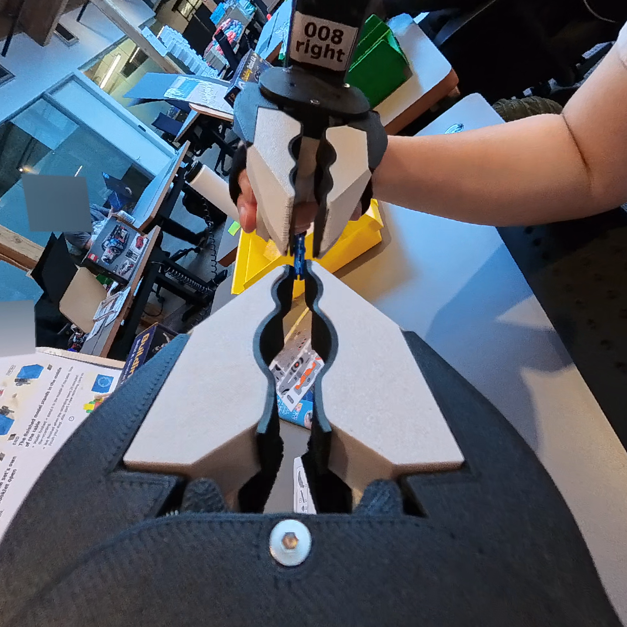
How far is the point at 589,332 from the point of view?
1.027 ft

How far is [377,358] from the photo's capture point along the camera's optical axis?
0.290 ft

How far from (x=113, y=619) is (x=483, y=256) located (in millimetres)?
480

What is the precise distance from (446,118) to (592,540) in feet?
2.104

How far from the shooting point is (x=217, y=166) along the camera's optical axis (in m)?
4.822

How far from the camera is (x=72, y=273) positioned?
183.8 centimetres

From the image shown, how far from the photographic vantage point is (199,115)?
4037 millimetres

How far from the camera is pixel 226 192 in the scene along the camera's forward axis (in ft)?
3.212

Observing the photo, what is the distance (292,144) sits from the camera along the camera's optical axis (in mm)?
180

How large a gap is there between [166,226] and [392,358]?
3.444m

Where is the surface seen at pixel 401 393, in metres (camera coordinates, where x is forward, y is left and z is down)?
(0.080, -0.019, 0.017)

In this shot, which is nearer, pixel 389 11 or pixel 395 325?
pixel 395 325

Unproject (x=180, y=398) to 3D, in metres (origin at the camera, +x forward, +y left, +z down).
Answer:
(0.077, 0.029, 0.018)

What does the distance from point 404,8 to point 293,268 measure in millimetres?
1047

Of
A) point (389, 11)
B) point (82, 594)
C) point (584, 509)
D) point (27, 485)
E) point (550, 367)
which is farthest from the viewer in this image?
point (389, 11)

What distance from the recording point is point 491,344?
1.269 feet

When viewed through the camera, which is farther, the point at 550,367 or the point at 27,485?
the point at 27,485
